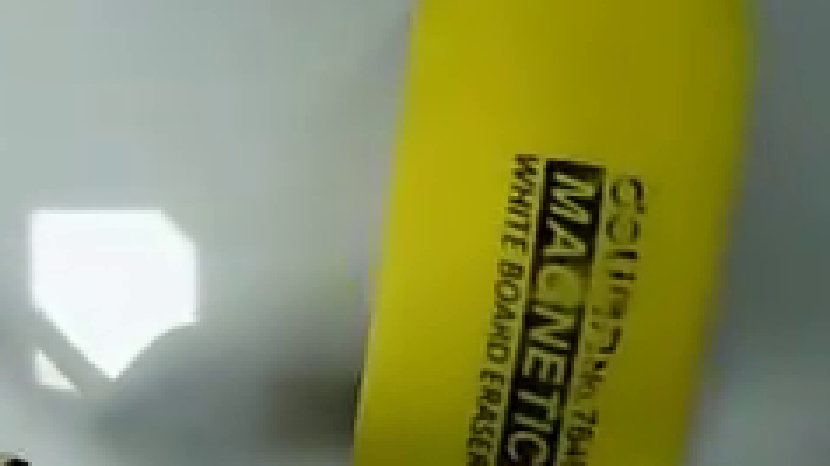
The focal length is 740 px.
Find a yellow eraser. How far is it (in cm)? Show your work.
Location: (576, 106)
Opposite edges: (384, 269), (710, 315)
Size in the image = sqrt((710 - 384)**2 + (315 - 269)**2) = 329 px
Actual size ~ 4.7 cm
Depth = focal length * actual size / size in the image = 740 * 4.7 / 329 = 10.6 cm
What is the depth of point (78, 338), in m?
0.128
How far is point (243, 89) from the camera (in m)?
0.128
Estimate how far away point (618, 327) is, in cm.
9.9
